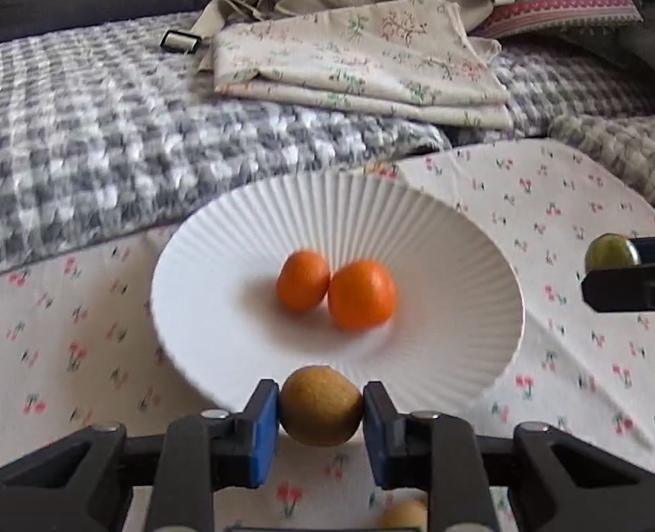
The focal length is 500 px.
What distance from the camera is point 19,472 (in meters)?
0.070

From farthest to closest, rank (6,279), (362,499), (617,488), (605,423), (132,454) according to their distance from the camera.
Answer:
(6,279) → (605,423) → (362,499) → (132,454) → (617,488)

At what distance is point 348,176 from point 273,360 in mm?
155

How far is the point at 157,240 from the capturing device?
353 millimetres

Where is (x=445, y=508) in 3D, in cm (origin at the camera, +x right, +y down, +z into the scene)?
(1.8, 3.7, 6.8)

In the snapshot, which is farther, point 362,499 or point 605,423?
point 605,423

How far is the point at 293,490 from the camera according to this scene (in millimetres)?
225

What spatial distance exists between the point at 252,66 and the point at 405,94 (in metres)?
0.148

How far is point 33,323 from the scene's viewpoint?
0.288m

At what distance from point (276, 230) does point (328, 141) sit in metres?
0.124

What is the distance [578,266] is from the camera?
1.185 ft

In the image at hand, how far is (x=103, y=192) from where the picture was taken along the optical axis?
1.136ft

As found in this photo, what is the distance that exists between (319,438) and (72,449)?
72 mm

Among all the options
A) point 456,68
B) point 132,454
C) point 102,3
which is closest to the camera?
point 132,454

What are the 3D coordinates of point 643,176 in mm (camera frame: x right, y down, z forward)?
(313, -90, 417)

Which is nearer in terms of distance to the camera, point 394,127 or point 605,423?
point 605,423

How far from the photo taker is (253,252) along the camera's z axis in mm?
323

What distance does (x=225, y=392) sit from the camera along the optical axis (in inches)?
8.79

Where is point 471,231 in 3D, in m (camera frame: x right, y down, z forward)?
(0.097, -0.024, 0.326)

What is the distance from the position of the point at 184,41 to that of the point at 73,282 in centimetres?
36.4

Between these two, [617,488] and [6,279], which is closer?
[617,488]

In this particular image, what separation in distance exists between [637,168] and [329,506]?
0.426 m

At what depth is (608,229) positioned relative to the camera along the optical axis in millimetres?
385
